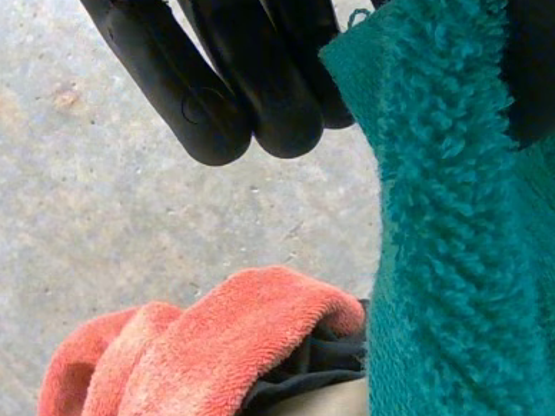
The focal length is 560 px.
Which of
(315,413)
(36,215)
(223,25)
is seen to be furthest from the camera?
(36,215)

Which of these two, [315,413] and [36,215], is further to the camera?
[36,215]

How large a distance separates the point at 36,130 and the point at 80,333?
0.841 ft

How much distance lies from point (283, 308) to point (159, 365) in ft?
0.23

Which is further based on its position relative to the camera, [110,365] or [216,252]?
[216,252]

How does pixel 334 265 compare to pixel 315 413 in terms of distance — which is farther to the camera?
pixel 334 265

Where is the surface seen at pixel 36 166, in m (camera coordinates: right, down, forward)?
(-0.244, -0.044, 0.605)

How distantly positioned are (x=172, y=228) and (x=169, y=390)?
0.35 m

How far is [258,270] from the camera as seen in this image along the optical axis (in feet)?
1.15

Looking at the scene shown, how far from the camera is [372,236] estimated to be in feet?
2.19

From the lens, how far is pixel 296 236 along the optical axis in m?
0.65

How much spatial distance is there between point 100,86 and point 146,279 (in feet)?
0.69

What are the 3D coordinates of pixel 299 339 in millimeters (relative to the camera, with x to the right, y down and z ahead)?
(13, 73, 319)

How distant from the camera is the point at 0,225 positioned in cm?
60.6

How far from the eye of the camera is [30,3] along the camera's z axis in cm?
59.0

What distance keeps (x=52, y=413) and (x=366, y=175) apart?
39.2 cm

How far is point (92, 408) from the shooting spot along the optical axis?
34.8cm

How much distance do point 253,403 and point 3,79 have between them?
45.8 centimetres

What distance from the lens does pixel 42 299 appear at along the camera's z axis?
0.62 m

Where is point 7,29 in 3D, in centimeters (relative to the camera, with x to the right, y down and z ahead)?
(-27.0, -18.1, 58.9)

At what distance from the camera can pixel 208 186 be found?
0.63 m

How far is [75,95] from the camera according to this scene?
1.983 ft

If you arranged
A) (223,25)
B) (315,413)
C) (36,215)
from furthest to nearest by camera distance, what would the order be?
(36,215)
(315,413)
(223,25)
